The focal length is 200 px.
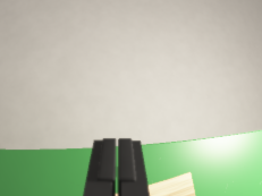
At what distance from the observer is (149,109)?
112.0 cm

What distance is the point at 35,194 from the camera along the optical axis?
286mm

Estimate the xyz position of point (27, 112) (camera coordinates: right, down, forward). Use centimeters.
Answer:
(-54.6, 7.6, 98.2)

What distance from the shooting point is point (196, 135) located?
113.1 cm

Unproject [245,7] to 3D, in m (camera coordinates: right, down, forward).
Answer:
(1.117, -0.878, 1.630)

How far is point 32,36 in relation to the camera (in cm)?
111.7

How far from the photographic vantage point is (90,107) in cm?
106.0

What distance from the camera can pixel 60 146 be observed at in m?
0.967

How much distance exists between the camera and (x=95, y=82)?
1107mm

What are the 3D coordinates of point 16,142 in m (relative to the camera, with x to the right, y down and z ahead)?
(-0.593, 0.228, 0.924)

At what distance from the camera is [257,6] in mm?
1702

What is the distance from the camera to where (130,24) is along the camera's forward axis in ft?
4.171
